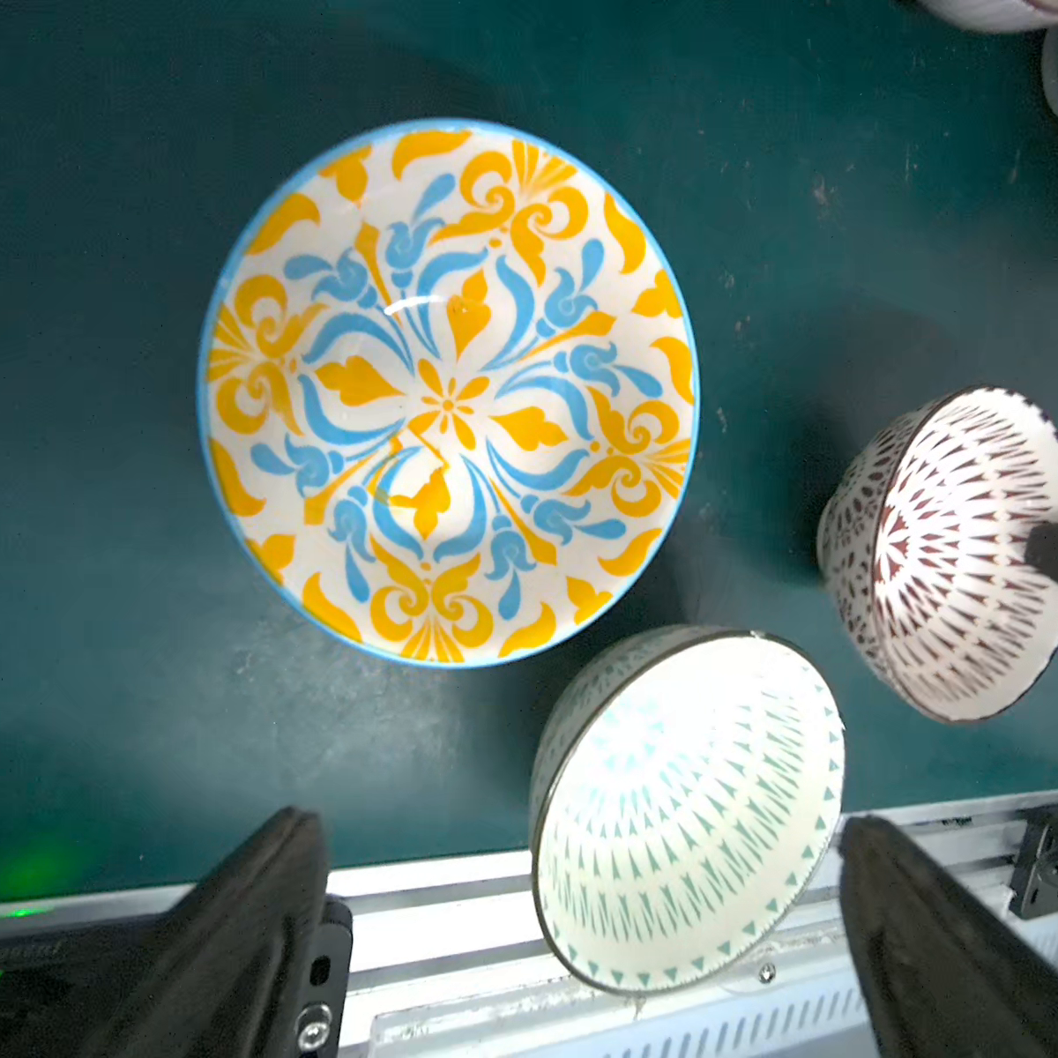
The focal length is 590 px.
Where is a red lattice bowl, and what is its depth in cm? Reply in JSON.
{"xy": [953, 614], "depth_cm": 25.0}
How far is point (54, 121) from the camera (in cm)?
14.4
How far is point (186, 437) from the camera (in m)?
0.17
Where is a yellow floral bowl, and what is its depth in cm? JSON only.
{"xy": [447, 361], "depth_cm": 17.7}
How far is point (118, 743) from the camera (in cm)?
17.3
